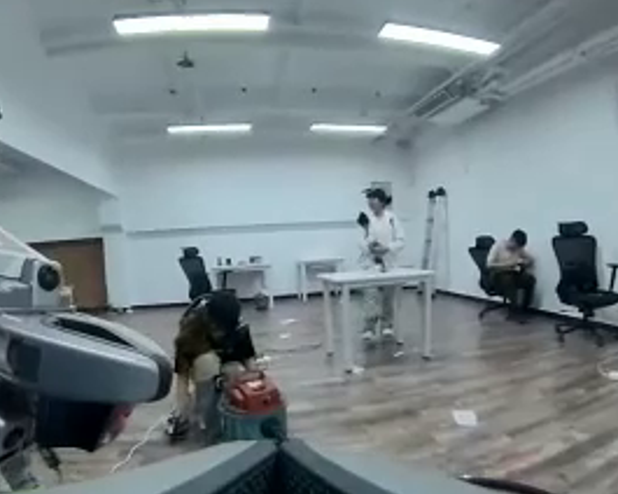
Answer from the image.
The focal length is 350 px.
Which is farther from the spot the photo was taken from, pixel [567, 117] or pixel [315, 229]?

pixel [315, 229]

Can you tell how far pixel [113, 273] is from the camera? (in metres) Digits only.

5.50

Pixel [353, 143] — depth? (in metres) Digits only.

6.39

